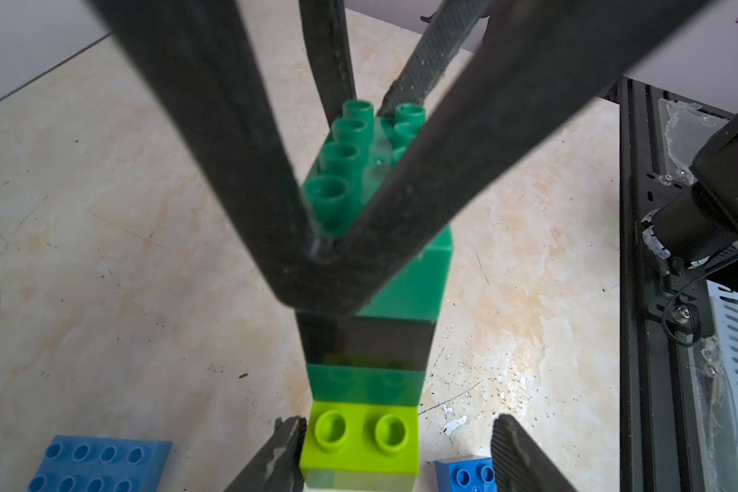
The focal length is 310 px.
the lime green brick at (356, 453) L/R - left
